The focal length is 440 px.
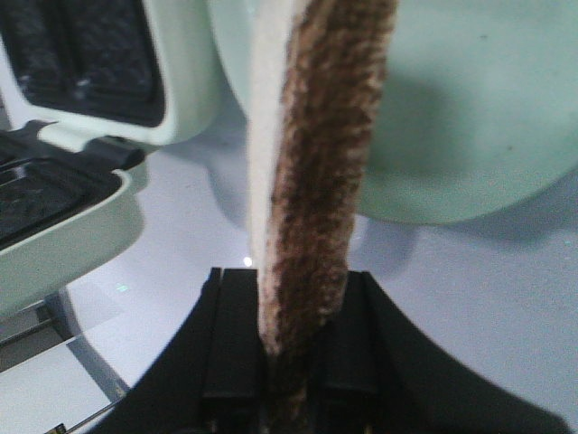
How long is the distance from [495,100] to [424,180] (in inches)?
1.67

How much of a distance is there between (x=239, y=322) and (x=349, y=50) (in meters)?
0.057

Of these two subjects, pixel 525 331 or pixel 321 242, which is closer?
pixel 321 242

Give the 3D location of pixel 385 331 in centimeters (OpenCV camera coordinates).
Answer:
(1.8, 2.6, 8.5)

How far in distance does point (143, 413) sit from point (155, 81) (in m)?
0.182

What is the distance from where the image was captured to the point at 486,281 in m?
0.190

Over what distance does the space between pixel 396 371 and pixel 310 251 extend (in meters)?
0.024

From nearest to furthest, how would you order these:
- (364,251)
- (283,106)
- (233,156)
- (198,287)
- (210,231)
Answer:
(283,106), (364,251), (233,156), (210,231), (198,287)

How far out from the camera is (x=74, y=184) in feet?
0.704

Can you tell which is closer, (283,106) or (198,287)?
(283,106)

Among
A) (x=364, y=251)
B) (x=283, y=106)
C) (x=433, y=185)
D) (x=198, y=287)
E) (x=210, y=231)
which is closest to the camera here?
(x=283, y=106)

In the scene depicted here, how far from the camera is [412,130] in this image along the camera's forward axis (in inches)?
7.27

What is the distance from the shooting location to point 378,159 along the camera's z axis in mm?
202

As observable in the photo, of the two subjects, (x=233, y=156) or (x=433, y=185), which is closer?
(x=433, y=185)

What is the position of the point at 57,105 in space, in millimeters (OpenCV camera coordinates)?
(-170, -67, 326)

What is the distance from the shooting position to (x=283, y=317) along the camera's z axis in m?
0.084

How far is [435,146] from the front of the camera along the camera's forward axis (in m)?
0.179

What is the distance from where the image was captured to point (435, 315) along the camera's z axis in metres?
0.215

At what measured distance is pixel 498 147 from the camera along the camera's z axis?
162 millimetres

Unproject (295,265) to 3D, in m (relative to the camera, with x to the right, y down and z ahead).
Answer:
(0.001, 0.012, 0.080)

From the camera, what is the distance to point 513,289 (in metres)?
0.182

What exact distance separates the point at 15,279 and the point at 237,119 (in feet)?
0.481

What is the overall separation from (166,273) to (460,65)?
34.9 cm
